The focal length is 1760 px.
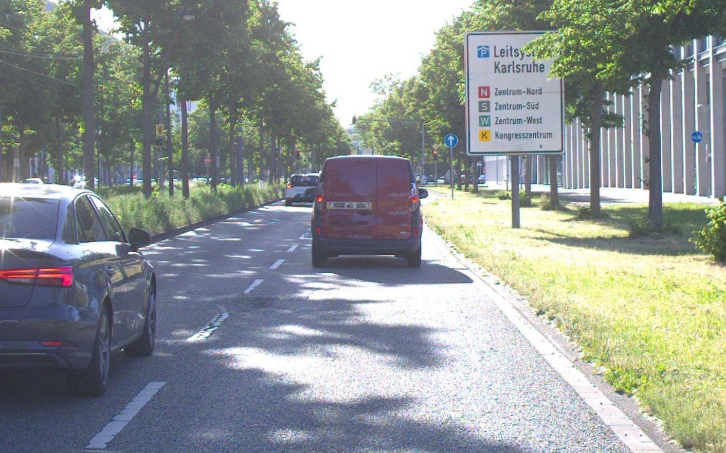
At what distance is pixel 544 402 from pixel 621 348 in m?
2.23

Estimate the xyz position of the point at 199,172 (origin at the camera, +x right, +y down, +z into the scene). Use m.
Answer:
(-5.36, -1.76, 57.71)

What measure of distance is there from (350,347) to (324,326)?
6.45ft

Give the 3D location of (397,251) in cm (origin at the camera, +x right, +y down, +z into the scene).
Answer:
(54, 39, 2774)

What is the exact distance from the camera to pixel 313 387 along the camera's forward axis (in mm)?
12167

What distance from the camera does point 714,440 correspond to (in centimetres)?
913

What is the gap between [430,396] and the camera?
38.4ft

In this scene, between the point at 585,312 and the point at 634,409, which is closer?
the point at 634,409

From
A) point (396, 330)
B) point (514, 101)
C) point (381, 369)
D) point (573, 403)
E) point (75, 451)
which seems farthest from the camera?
point (514, 101)

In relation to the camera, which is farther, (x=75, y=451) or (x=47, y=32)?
(x=47, y=32)

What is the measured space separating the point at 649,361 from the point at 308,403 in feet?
8.57

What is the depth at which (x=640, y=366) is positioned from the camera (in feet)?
40.2

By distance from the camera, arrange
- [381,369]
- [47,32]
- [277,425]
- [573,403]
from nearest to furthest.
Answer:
[277,425] → [573,403] → [381,369] → [47,32]

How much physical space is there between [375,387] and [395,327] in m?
4.49

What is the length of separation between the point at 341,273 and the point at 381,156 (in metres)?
2.57

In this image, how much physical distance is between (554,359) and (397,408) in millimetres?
3105

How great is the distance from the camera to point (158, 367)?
13243 millimetres

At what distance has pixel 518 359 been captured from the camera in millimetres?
14057

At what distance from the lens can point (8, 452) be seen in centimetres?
936

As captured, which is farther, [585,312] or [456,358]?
[585,312]

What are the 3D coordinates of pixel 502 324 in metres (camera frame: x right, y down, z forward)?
(1.33, 0.94, 16.91)

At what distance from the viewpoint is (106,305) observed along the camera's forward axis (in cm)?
1115

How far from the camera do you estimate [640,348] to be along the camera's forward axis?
13.0 m
